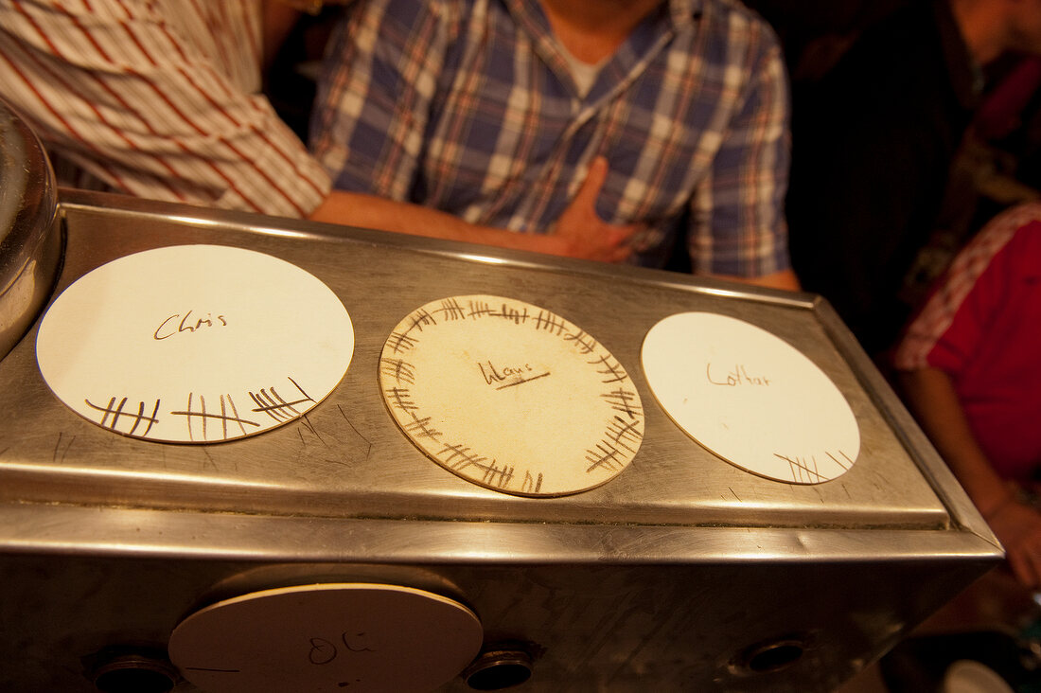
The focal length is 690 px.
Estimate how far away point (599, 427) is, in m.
0.249
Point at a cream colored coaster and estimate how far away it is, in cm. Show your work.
Location: (196, 345)
Endpoints: (37, 348), (352, 339)
Apparent size = √((352 − 37)² + (348 − 339)²) = 315 px
Actual size ≈ 10.5 cm
Depth = focal length × actual size ÷ apparent size = 690 × 10.5 ÷ 315 = 23.0 cm
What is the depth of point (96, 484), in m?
0.193
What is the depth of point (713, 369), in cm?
29.1
